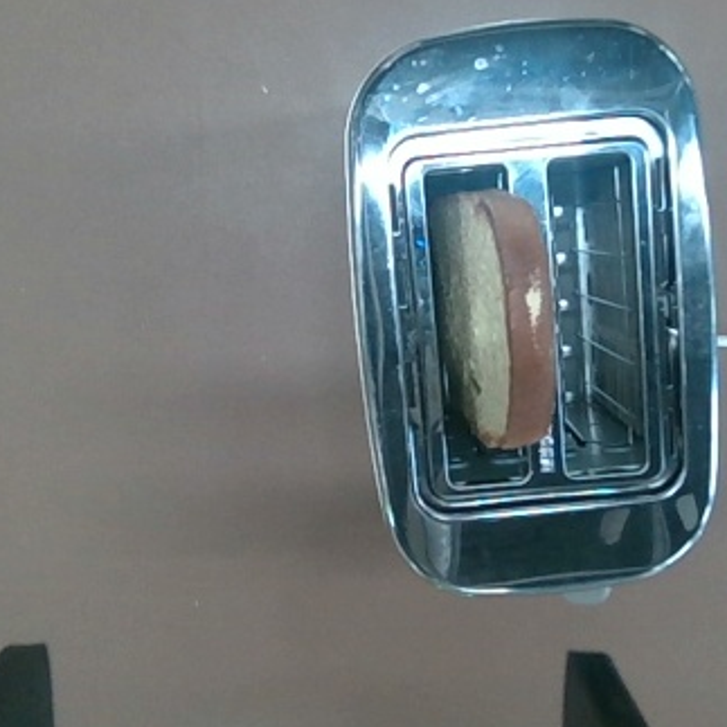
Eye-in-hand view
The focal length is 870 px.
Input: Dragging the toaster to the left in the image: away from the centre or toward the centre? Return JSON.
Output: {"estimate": "toward the centre"}
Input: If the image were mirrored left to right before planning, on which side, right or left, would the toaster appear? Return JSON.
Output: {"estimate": "left"}
